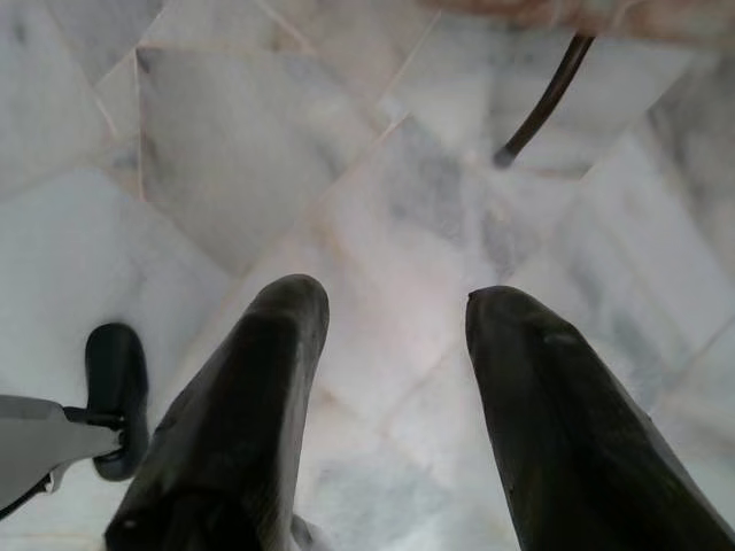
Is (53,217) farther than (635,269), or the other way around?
(635,269)

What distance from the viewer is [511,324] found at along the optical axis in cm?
7.9

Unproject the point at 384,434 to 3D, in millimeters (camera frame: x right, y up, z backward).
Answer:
(23, -235, -652)

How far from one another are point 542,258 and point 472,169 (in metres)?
0.169

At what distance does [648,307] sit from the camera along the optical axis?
709 millimetres

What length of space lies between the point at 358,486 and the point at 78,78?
677 mm

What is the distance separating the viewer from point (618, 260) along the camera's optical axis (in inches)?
27.84

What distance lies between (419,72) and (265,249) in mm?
342

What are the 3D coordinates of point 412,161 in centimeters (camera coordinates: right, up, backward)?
(6.5, 15.4, -67.6)

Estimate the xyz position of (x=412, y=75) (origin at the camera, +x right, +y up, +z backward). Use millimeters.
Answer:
(66, 282, -682)

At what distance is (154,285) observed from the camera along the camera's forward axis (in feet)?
2.040

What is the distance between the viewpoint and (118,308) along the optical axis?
2.019 ft

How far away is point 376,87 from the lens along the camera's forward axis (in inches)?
26.57

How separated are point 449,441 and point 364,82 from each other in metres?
0.531

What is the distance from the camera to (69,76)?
2.055 feet

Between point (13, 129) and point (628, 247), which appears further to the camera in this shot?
point (628, 247)

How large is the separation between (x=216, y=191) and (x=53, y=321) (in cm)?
27.2

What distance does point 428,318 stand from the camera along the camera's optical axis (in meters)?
0.667

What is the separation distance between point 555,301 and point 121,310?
24.04 inches

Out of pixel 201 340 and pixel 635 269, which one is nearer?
pixel 201 340

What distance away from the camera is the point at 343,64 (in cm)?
67.1
